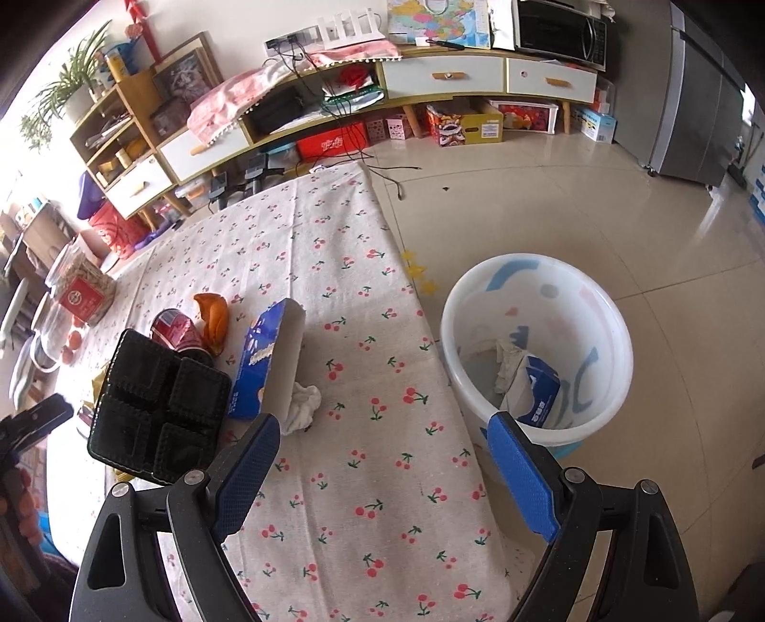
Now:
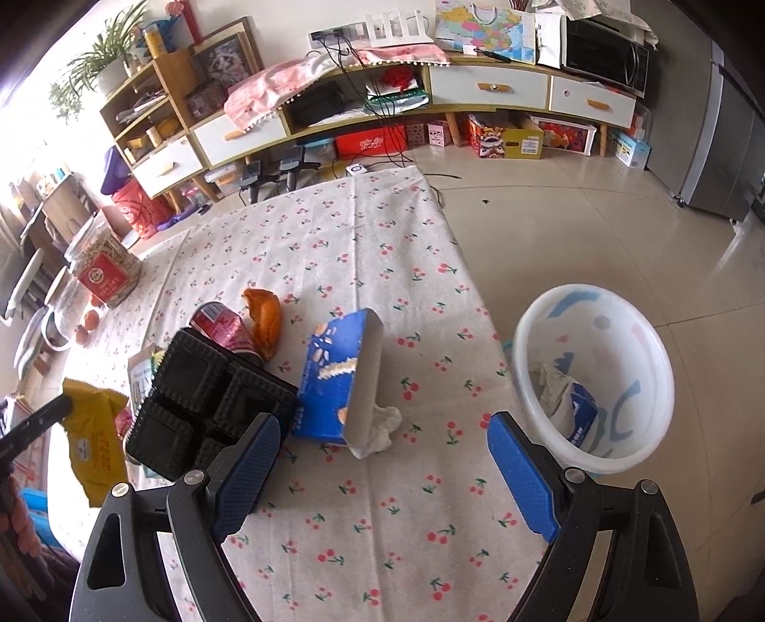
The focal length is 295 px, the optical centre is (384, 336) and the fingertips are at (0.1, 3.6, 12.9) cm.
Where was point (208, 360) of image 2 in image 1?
[157, 355]
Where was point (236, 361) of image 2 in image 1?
[181, 355]
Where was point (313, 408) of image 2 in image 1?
[244, 391]
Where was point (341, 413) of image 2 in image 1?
[260, 392]
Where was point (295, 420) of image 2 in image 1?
[232, 404]
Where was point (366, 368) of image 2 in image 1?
[286, 352]
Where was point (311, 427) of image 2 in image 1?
[241, 408]
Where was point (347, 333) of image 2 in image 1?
[273, 322]
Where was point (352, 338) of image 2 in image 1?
[273, 326]
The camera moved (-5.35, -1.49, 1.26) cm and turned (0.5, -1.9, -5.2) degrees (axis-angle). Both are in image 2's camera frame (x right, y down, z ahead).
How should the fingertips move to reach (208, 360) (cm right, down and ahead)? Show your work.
Same point in image 1: (157, 355)
Lens distortion: too large to triangulate
Depth by eye: about 17.3 cm
Right of the camera: about -11.9 cm
Down from the camera: about 1.6 cm
Offset = (right, down, depth) - fingertips = (-11.9, 1.6, 17.3) - (0.1, 3.6, 12.9) = (-12.0, -2.0, 4.4) cm
Is that point where the fingertips would close? no
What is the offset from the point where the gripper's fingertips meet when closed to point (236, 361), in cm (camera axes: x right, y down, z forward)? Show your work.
Same point in image 1: (181, 355)
Lens distortion: too large to triangulate
Depth by eye: about 18.5 cm
Right of the camera: about -10.2 cm
Down from the camera: about 1.7 cm
Offset = (right, down, depth) - fingertips = (-10.2, 1.7, 18.5) - (0.1, 3.6, 12.9) = (-10.3, -1.9, 5.6) cm
Is that point where the fingertips would close? no
